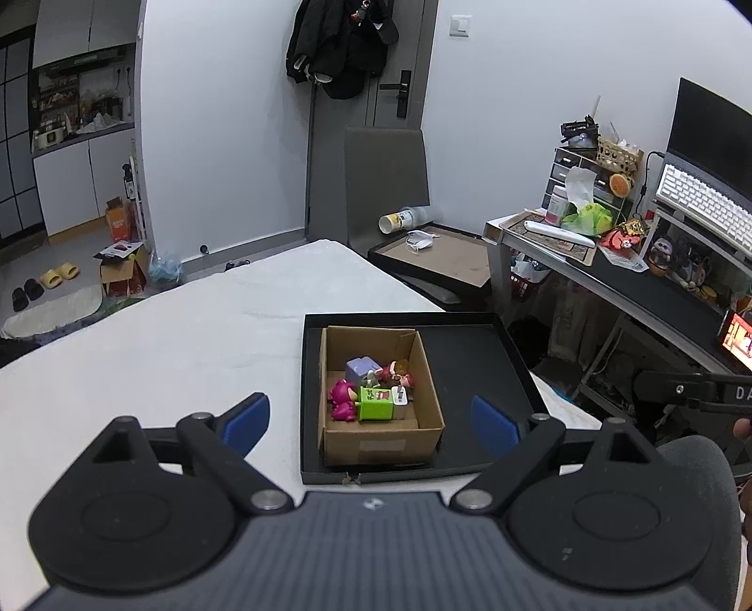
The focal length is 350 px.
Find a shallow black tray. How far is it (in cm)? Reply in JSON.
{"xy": [473, 357], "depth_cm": 64.4}
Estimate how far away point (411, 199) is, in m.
1.207
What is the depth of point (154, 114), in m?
1.108
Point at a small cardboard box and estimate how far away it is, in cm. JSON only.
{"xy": [395, 442], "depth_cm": 40.5}
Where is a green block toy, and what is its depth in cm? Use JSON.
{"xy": [374, 406], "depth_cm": 48.1}
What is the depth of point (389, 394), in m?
0.496
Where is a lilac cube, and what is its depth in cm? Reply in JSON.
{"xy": [356, 370], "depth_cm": 52.4}
